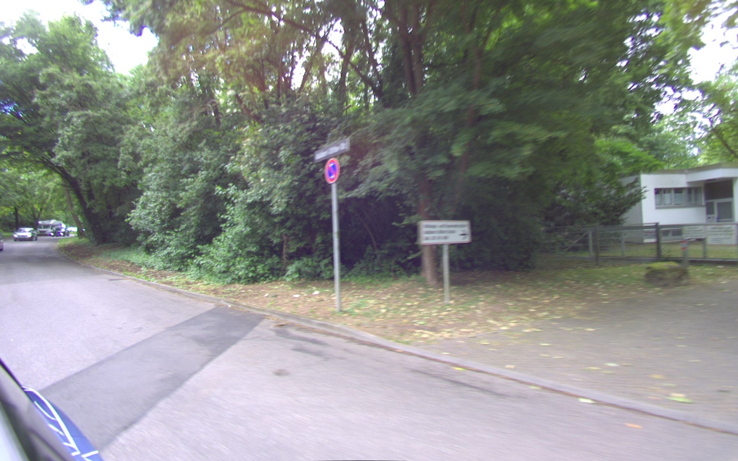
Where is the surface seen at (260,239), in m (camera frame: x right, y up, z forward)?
(-2.86, -0.27, 10.67)

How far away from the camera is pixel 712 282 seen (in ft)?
30.3

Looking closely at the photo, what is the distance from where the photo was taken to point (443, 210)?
862 cm

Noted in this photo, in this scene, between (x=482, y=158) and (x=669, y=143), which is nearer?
(x=482, y=158)

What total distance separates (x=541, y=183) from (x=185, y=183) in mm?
11900

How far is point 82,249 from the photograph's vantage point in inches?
1145

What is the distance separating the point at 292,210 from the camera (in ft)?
30.5

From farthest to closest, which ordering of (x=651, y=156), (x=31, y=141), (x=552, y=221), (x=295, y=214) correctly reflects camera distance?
1. (x=31, y=141)
2. (x=552, y=221)
3. (x=651, y=156)
4. (x=295, y=214)

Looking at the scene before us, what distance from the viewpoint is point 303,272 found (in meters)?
10.9

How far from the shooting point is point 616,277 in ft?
31.9

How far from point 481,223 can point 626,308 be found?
436 cm

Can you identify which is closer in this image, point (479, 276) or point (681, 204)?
point (479, 276)

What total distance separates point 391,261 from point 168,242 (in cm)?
920

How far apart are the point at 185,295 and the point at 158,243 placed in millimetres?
7162

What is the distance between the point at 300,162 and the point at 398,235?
3634mm

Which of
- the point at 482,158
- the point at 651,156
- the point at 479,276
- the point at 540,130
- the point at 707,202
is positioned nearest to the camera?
the point at 540,130

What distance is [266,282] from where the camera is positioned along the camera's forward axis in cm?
1048

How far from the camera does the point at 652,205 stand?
2242 centimetres

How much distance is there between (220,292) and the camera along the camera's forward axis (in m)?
9.49

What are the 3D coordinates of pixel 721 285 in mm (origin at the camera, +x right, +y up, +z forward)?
(8147, -1246, 8722)

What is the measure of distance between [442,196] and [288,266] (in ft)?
15.7

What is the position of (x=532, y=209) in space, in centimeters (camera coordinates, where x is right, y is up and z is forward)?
(493, 55, 1118)
